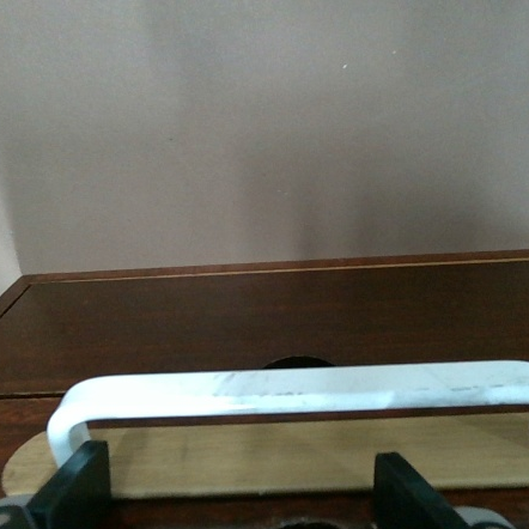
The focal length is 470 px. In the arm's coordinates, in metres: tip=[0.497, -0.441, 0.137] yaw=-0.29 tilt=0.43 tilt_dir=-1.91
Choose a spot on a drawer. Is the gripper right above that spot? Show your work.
Drawer: pixel (309, 450)
Spot straight below the gripper: (246, 467)
Offset right in the image ~ 0.022 m
Offset up in the image ~ 0.009 m
Image right, in the arm's axes = (cos(yaw), sin(yaw)) = (cos(-0.29), sin(-0.29)) = (0.958, -0.286)
Image up, in the arm's axes = (-sin(yaw), cos(yaw)) = (0.286, 0.958)
Move = offset right * image right + offset up * image up = 0.022 * (0.958, -0.286) + 0.009 * (0.286, 0.958) = (0.024, 0.002) m
New position = tip + move = (0.497, -0.441) + (0.024, 0.002) = (0.521, -0.439) m
Distance to move = sqrt(0.024**2 + 0.002**2) = 0.024 m
Lined up (within 0.02 m)? 0.024 >= 0.02, so no
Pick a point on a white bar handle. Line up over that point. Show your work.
White bar handle: pixel (314, 395)
Spot straight below the gripper: (246, 467)
Offset right in the image ~ 0.022 m
Offset up in the image ~ 0.042 m
Image right, in the arm's axes = (cos(yaw), sin(yaw)) = (cos(-0.29), sin(-0.29)) = (0.958, -0.286)
Image up, in the arm's axes = (-sin(yaw), cos(yaw)) = (0.286, 0.958)
Move = offset right * image right + offset up * image up = 0.022 * (0.958, -0.286) + 0.042 * (0.286, 0.958) = (0.033, 0.034) m
New position = tip + move = (0.497, -0.441) + (0.033, 0.034) = (0.530, -0.407) m
Distance to move = sqrt(0.033**2 + 0.034**2) = 0.047 m
Already lined up (within 0.02 m)? 0.047 >= 0.02, so no
